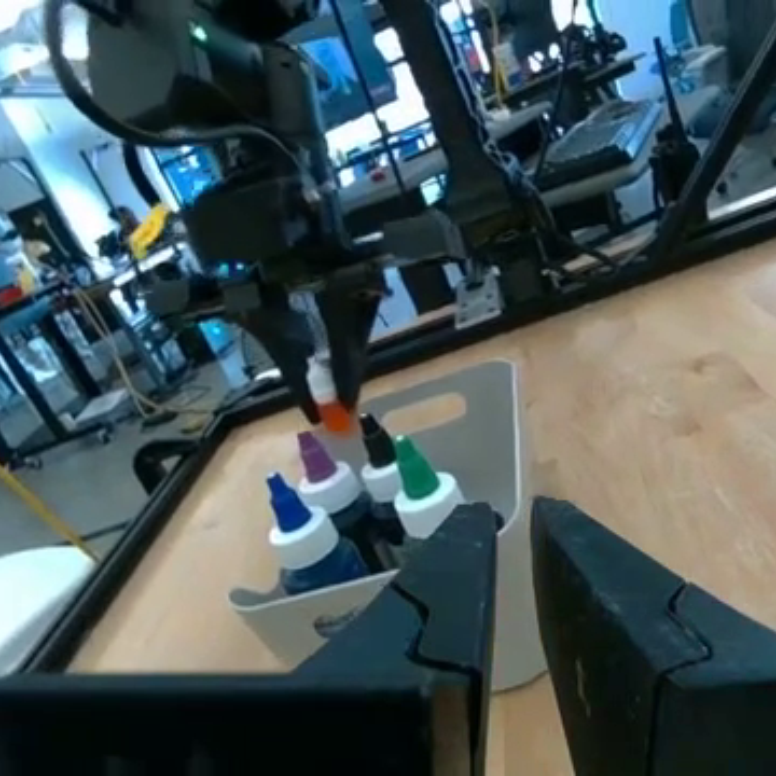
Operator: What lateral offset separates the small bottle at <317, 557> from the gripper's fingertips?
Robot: 0.062 m left
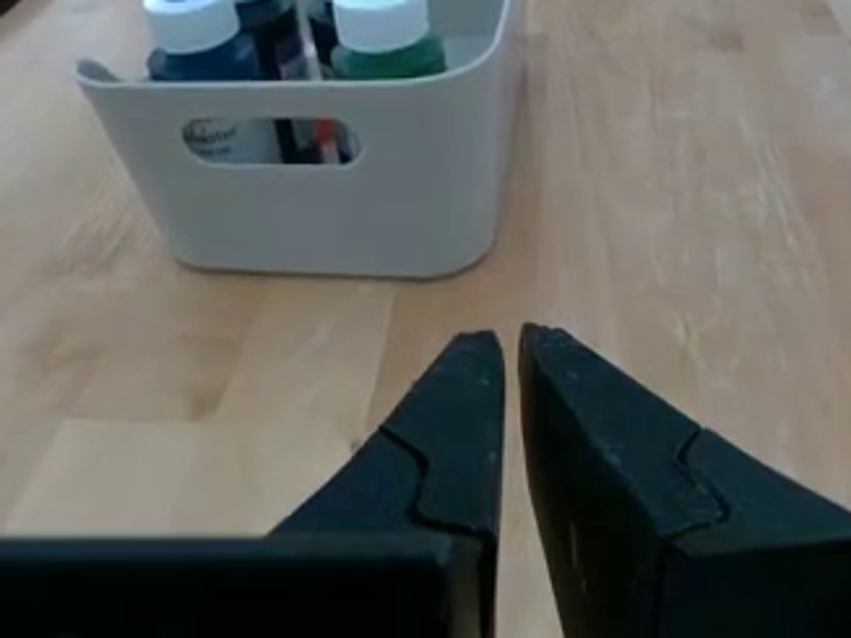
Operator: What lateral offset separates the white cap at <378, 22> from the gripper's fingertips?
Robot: 0.023 m left
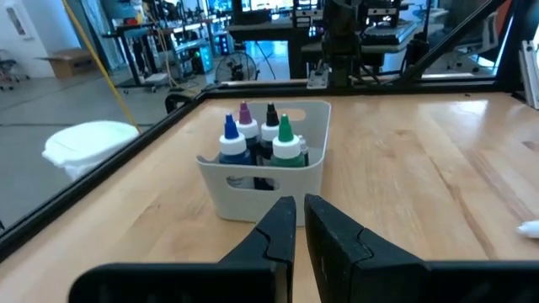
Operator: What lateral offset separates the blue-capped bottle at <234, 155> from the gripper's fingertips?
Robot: 0.049 m left
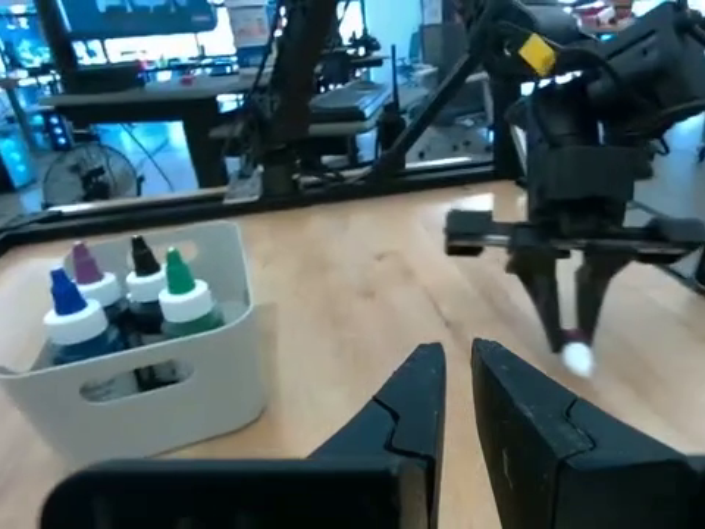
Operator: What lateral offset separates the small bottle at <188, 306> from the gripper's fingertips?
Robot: 0.134 m left
